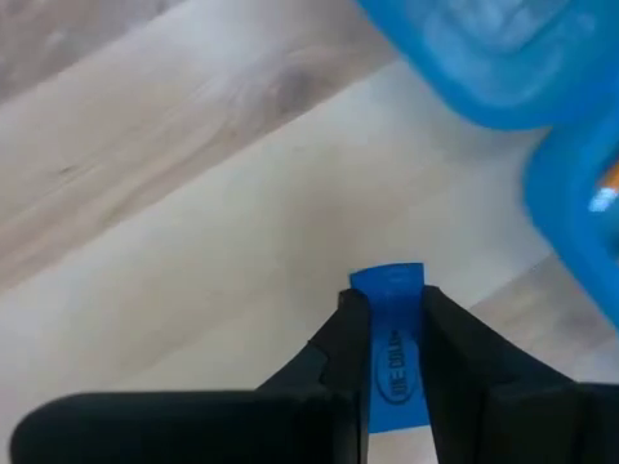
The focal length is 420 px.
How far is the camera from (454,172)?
0.466ft

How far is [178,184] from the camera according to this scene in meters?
0.14

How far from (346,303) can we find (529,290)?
9.5 cm

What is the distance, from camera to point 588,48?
117 millimetres

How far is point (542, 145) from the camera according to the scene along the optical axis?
13.7 centimetres

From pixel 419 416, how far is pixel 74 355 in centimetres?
11.3

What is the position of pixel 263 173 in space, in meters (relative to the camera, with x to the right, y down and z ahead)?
(-0.014, -0.019, 0.138)

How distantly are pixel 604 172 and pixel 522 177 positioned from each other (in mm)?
30

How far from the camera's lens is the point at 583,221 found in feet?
0.42

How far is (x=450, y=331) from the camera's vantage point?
77 millimetres

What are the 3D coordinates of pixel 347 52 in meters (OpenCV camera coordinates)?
(0.012, -0.057, 0.132)

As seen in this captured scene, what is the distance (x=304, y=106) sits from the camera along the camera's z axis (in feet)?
0.44

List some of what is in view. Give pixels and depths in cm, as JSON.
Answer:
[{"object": "tiny blue eraser", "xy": [386, 338], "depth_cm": 10.2}]

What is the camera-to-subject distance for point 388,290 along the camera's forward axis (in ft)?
0.34

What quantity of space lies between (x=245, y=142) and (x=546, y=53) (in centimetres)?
9.7
